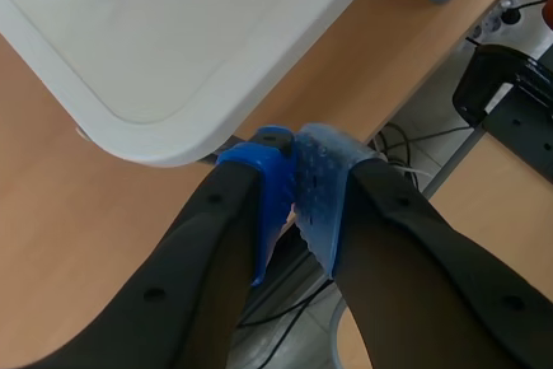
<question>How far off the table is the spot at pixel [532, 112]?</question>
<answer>The spot at pixel [532, 112] is 1.9 cm above the table.</answer>
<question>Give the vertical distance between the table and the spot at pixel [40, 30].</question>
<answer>The spot at pixel [40, 30] is 21.6 cm above the table.</answer>
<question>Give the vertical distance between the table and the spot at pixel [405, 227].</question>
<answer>The spot at pixel [405, 227] is 38.1 cm above the table.</answer>
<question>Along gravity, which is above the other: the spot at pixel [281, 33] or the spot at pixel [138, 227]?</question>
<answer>Of the spot at pixel [281, 33] and the spot at pixel [138, 227], the spot at pixel [281, 33] is higher.</answer>
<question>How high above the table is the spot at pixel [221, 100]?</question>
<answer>Measured up from the table, the spot at pixel [221, 100] is at 21.2 cm.</answer>
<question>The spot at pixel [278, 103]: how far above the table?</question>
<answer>The spot at pixel [278, 103] is 0.0 cm above the table.</answer>
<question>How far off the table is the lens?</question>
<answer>The lens's height over the table is 47.0 cm.</answer>
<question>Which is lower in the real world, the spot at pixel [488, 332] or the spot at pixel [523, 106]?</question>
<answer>The one that's lower is the spot at pixel [523, 106].</answer>
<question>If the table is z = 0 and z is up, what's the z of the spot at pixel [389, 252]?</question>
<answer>The spot at pixel [389, 252] is 37.6 cm above the table.</answer>
